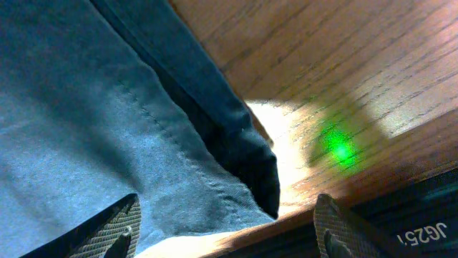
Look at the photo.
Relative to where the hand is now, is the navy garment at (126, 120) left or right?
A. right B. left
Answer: B.
